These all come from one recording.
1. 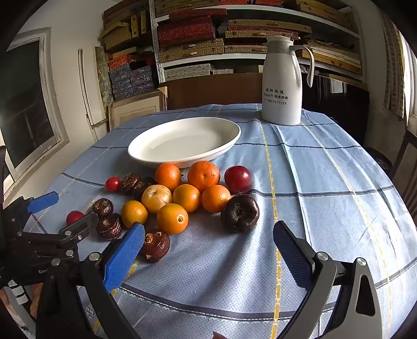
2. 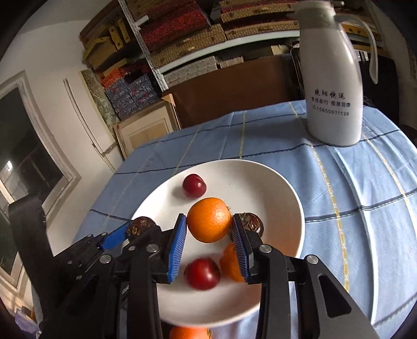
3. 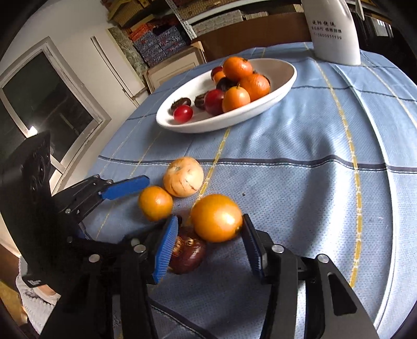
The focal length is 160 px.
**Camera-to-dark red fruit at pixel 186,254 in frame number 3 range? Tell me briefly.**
Approximately 11.0cm.

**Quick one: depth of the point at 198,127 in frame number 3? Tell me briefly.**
Somewhere near 18.4cm.

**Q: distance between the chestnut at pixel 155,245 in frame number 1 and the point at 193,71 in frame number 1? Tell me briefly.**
Somewhere around 135.2cm.

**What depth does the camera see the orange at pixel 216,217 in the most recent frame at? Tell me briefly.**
It's 10.9cm away.

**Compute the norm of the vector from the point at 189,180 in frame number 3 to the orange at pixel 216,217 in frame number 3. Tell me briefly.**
Best guess: 5.3cm.

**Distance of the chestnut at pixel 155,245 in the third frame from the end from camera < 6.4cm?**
No

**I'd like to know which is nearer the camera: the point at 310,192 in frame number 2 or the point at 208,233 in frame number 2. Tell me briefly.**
The point at 208,233 in frame number 2 is nearer.

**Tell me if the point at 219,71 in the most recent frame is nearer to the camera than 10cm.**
No

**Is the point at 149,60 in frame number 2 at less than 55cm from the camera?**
No

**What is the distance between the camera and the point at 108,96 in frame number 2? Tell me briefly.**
I'd say 116.5cm.

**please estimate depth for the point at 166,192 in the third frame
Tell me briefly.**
Depth: 15.3cm.

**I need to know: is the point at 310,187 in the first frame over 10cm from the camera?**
Yes

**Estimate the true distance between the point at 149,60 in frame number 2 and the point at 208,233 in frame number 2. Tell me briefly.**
124.7cm or so.

